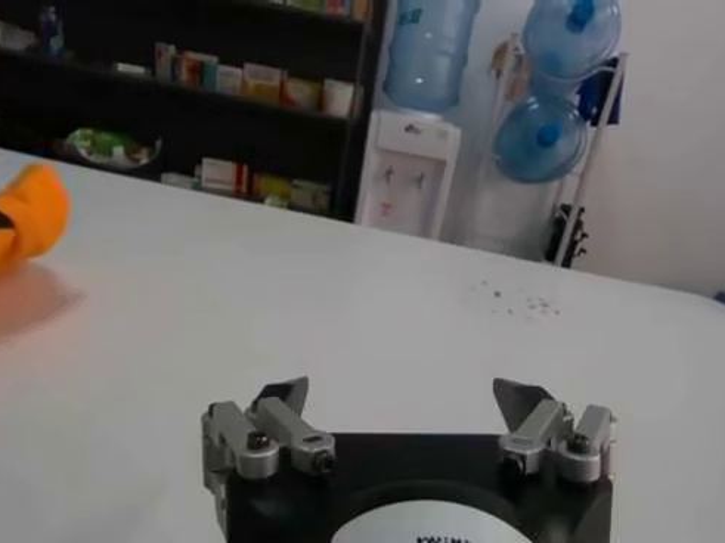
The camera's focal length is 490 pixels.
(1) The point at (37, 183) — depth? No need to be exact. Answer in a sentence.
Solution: I'd say 37cm.
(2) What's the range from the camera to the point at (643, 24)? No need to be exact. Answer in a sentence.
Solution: The point at (643, 24) sits about 163cm away.
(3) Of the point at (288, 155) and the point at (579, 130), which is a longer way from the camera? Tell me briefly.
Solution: The point at (288, 155), I'd say.
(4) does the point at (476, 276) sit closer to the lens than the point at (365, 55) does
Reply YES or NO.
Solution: YES
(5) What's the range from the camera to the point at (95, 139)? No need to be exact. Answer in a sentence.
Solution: It's 186cm away.
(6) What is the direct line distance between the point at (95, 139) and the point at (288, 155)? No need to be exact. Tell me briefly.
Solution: 72cm or so.
